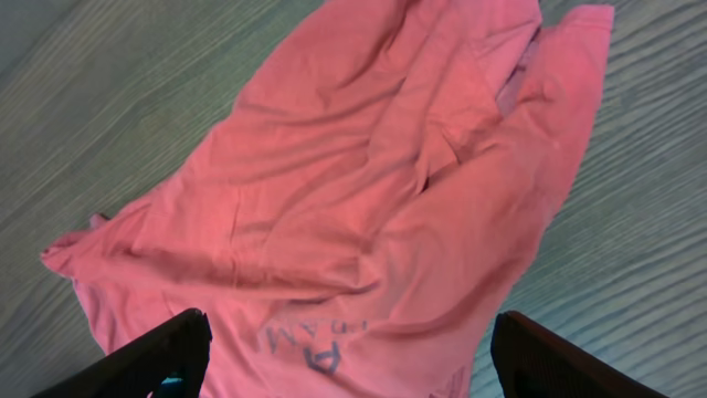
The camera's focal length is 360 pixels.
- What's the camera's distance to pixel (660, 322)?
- Estimated at 10.8 inches.
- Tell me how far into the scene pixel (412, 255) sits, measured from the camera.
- It's about 11.8 inches away.
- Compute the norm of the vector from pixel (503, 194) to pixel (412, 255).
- Just about 3.5 inches.
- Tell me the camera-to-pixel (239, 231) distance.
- 14.3 inches, roughly.
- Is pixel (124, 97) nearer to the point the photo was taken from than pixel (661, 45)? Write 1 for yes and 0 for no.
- 0
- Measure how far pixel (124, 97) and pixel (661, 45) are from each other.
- My estimate is 20.2 inches.
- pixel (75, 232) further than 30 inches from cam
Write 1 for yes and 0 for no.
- 0
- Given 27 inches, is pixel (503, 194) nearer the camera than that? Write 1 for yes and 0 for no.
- 1
